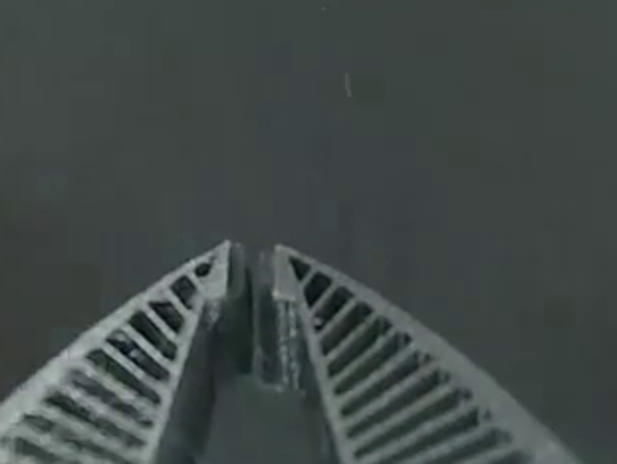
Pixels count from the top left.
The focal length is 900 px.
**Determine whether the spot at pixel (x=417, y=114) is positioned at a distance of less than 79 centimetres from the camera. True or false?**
True.

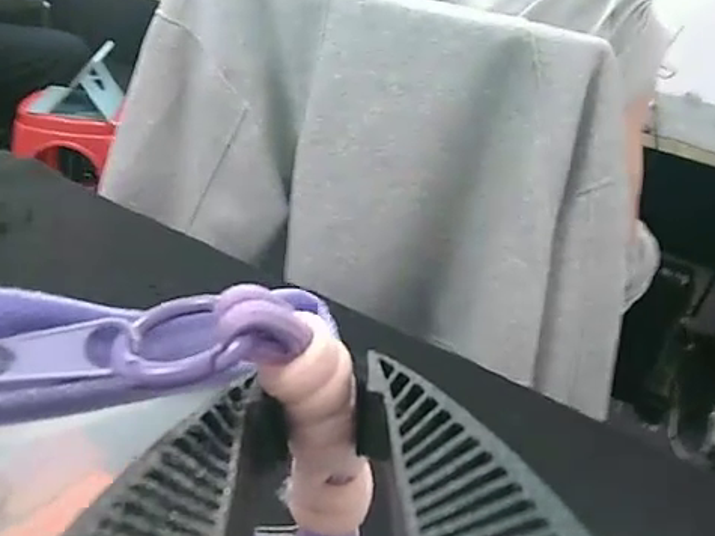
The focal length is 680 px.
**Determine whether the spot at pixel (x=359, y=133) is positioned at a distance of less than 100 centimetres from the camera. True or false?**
True.

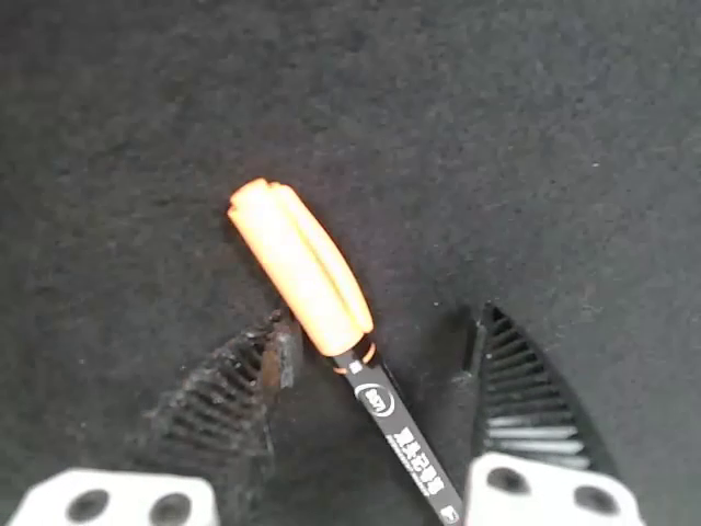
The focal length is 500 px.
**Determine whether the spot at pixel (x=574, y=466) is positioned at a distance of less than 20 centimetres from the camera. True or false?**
True.

